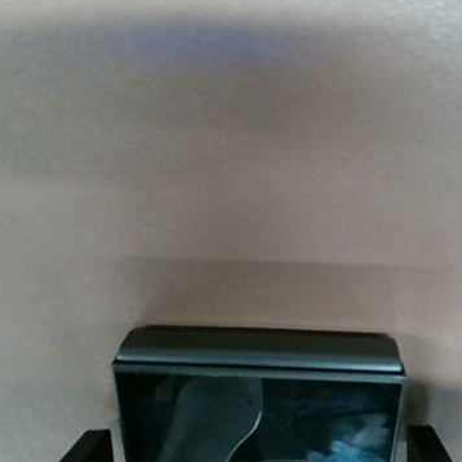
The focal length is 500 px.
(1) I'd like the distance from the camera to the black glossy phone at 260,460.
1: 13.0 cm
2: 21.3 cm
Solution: 1
